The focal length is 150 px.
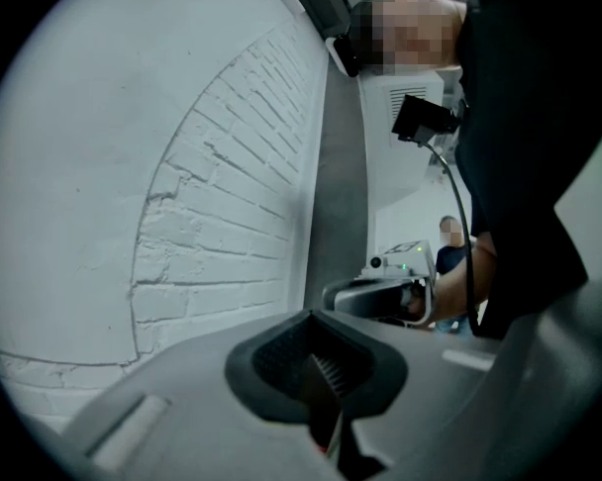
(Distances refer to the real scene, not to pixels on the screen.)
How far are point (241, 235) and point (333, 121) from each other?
0.69 metres

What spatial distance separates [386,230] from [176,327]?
11.773 feet

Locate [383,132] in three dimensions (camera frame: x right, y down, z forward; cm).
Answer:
(107.2, -140.5, 153.1)

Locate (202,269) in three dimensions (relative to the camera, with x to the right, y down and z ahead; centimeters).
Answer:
(-18.5, 5.6, 25.0)

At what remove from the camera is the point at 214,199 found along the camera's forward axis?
0.872 ft

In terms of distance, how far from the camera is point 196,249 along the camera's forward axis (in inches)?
9.48

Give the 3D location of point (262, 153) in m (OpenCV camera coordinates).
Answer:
(-0.104, -0.235, 0.365)

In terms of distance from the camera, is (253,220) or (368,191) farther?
(368,191)

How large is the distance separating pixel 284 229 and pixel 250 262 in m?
0.15

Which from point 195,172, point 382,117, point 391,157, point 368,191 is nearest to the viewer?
point 195,172

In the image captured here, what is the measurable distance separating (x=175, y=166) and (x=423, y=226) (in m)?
3.78

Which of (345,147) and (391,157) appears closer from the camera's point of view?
(345,147)

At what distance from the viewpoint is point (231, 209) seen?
30.0 cm

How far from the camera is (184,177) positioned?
0.21 meters

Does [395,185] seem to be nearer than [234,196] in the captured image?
No

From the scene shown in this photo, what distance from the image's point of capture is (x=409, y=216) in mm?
2845

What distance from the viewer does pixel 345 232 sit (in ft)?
1.57

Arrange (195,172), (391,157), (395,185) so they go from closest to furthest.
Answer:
(195,172) → (391,157) → (395,185)

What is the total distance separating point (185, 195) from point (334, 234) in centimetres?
42.4

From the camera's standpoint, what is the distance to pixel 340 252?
0.47 m

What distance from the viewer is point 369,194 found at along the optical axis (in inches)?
18.49

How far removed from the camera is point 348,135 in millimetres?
539

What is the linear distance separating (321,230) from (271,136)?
0.35 metres
